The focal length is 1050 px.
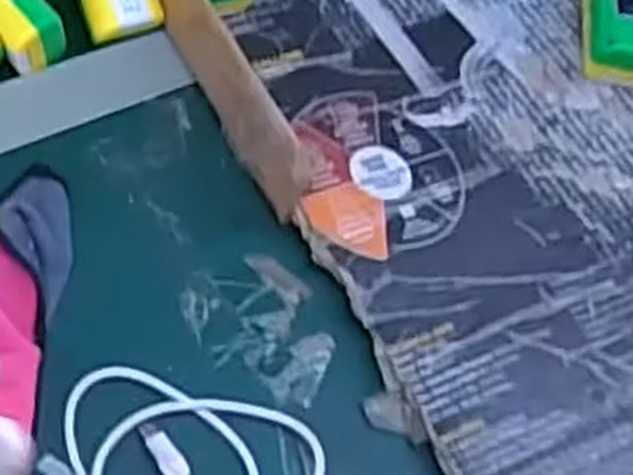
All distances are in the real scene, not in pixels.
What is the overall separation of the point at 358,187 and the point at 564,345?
122mm

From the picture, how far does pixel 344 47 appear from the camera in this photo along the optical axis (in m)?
0.610

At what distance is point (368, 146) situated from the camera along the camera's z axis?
575 millimetres

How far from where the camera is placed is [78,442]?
46.1 centimetres

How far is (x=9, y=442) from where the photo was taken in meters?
0.312

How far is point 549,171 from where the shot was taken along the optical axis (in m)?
0.602

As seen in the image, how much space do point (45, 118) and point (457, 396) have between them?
0.244m

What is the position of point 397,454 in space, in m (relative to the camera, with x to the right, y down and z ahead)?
(0.033, 0.097, 0.506)

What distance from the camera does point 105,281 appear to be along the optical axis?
1.649ft

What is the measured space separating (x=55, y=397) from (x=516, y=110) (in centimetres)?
30.4

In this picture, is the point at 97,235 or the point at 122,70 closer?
the point at 97,235

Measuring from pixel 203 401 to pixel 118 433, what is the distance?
43 mm

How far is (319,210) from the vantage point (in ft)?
1.782

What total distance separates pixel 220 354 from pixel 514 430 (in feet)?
0.444

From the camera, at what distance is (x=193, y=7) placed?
1.826 ft

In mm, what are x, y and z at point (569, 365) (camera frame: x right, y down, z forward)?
(114, 59, 543)

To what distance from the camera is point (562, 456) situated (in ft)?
1.692

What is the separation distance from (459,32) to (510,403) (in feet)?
0.738

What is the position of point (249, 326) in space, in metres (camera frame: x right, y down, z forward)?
(-0.034, 0.043, 0.516)
